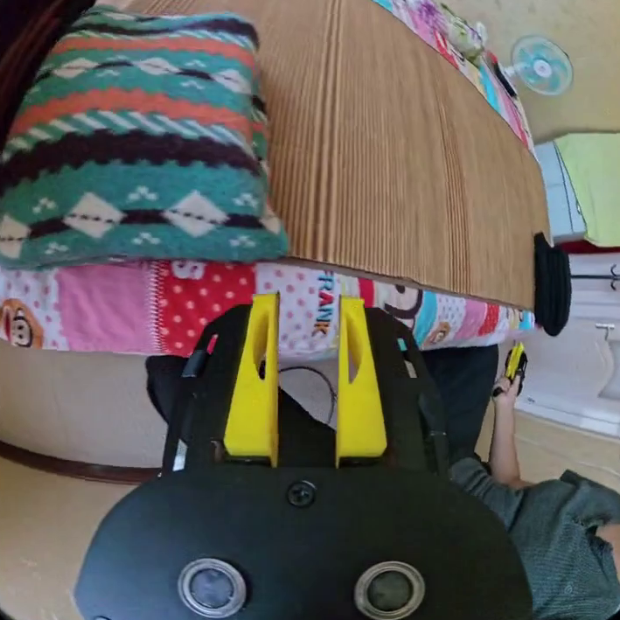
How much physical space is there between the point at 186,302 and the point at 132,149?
14.3 centimetres

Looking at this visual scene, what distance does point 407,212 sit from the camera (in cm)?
35.3

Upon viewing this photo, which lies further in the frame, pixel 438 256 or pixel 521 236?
pixel 521 236

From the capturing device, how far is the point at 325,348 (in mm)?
316

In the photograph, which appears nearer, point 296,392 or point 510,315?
point 510,315

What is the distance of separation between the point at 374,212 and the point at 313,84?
0.211 m

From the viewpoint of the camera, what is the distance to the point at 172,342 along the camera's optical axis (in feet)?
0.723

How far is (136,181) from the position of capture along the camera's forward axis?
0.414 ft

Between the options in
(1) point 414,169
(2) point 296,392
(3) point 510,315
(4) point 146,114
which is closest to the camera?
(4) point 146,114

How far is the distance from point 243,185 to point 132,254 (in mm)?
99

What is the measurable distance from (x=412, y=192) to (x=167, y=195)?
1.187ft

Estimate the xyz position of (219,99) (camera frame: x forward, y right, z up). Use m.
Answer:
(0.147, -0.074, 0.169)

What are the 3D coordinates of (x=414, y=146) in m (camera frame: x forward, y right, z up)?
(0.363, 0.188, 0.294)

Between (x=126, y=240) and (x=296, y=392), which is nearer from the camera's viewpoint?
(x=126, y=240)

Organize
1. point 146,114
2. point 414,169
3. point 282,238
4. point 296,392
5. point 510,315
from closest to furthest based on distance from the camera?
point 146,114 → point 282,238 → point 414,169 → point 510,315 → point 296,392

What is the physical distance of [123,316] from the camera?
196mm

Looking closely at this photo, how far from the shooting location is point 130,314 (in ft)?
0.651

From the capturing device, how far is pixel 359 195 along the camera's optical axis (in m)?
0.306

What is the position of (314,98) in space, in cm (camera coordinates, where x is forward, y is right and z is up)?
(26.4, 0.5, 29.1)

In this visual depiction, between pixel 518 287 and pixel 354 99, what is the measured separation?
2.311 feet

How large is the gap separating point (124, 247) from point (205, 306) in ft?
0.329

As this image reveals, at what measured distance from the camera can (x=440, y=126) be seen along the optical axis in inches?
15.94

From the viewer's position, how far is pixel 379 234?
326 millimetres
